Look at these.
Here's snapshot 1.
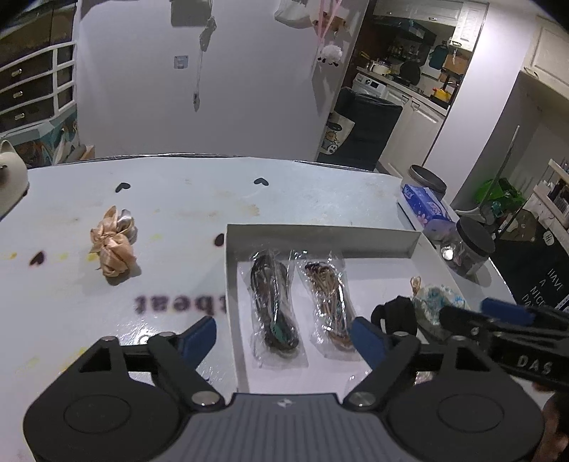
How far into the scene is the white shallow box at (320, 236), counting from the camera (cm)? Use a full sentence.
From the lens, the white shallow box at (320, 236) is about 36.0 cm away.

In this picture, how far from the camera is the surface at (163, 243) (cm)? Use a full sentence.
The distance between the lens and the surface at (163, 243) is 33.6 cm.

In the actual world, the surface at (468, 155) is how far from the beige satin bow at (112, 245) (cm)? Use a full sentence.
The vector from the surface at (468, 155) to the beige satin bow at (112, 245) has a length of 191.3 cm.

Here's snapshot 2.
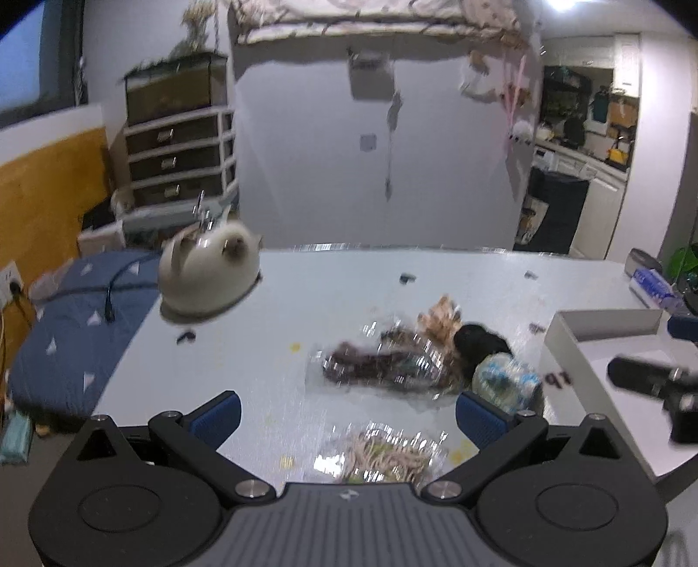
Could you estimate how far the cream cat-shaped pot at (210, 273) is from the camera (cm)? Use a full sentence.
In camera coordinates, the cream cat-shaped pot at (210, 273) has a depth of 41.5 cm.

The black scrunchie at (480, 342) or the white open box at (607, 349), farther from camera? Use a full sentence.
Of the black scrunchie at (480, 342) and the white open box at (607, 349), the one sitting further away is the white open box.

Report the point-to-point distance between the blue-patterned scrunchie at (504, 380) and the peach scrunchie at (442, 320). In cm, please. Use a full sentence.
The peach scrunchie at (442, 320) lies at a distance from the blue-patterned scrunchie at (504, 380) of about 13.0 cm.

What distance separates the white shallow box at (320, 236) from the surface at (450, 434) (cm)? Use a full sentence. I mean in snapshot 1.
The direct distance between the white shallow box at (320, 236) and the surface at (450, 434) works out to 32.8 cm.

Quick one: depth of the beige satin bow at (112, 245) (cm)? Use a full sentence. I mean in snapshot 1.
The estimated depth of the beige satin bow at (112, 245) from the camera is 27.2 cm.

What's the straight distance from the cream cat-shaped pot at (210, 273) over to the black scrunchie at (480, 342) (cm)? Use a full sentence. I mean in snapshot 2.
The estimated distance from the black scrunchie at (480, 342) to the cream cat-shaped pot at (210, 273) is 35.4 cm.

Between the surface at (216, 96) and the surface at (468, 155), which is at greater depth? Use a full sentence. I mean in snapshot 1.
Out of the surface at (216, 96) and the surface at (468, 155), the one further from the camera is the surface at (468, 155).

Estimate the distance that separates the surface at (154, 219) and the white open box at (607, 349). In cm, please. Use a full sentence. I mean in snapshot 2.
A string stretched from the surface at (154, 219) to the white open box at (607, 349) would measure 114.7 cm.

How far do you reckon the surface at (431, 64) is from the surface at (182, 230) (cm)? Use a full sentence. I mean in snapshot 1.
Going straight from the surface at (431, 64) to the surface at (182, 230) covers 302.6 cm.

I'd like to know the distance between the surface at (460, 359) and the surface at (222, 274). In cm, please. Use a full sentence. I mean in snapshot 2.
The 3D distance between the surface at (460, 359) and the surface at (222, 274) comes to 33.4 cm.

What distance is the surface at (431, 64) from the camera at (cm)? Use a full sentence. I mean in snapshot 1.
In camera coordinates, the surface at (431, 64) has a depth of 188.5 cm.

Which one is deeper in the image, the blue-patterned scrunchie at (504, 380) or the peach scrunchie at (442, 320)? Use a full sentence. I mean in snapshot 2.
Out of the peach scrunchie at (442, 320) and the blue-patterned scrunchie at (504, 380), the one further from the camera is the peach scrunchie.

